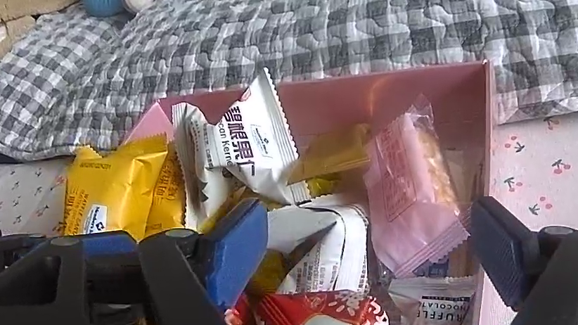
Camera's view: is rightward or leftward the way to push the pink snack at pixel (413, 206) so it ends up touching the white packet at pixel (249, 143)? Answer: Leftward
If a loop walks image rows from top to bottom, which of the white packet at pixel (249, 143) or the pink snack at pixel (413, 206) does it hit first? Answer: The white packet
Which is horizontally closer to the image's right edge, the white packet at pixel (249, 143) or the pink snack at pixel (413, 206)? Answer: The pink snack
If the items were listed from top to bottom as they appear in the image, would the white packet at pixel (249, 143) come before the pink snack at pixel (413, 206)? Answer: Yes
